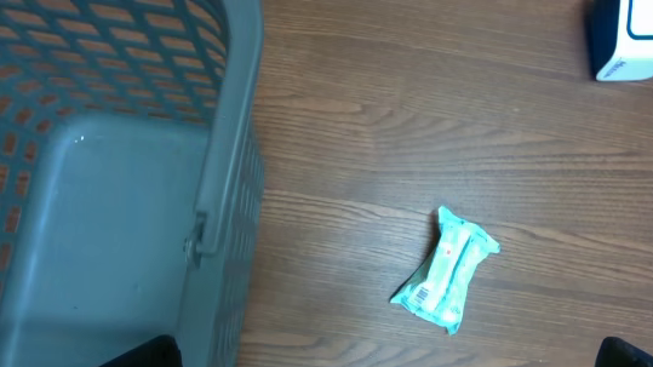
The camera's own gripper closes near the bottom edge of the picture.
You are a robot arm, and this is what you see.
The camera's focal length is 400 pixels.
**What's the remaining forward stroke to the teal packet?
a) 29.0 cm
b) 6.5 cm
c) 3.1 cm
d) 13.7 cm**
a

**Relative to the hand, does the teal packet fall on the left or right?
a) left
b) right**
b

